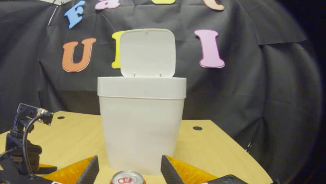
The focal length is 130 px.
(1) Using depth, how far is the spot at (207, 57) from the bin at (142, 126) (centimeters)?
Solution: 66.6
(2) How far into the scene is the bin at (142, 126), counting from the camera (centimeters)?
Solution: 26.2
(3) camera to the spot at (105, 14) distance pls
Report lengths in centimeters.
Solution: 75.1
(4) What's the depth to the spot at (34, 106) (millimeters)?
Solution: 635
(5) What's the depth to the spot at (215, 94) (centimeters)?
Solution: 77.1
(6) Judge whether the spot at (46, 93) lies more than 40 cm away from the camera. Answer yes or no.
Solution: yes
